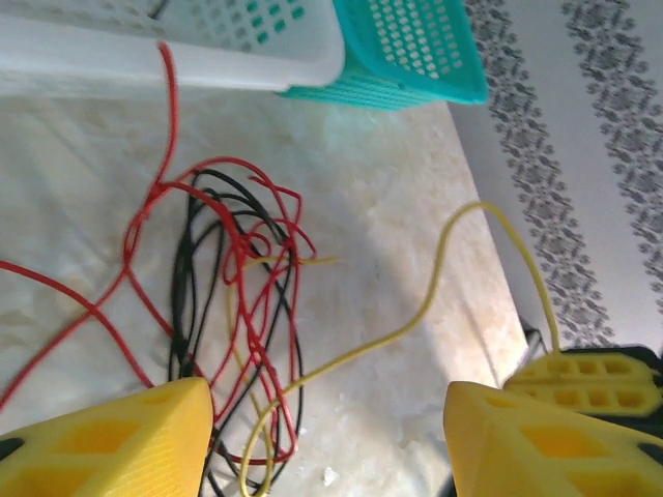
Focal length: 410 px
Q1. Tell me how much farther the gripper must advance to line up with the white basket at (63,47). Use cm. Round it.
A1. Depth-wise, along the approach, the white basket at (63,47) lies in front of the fingers by 7 cm.

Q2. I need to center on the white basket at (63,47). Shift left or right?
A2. Relative to my fingers, the white basket at (63,47) is on my left.

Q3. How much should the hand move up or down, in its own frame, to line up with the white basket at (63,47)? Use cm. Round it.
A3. The up/down offset of the white basket at (63,47) from the tool axis, in the tool frame, is 7 cm up.

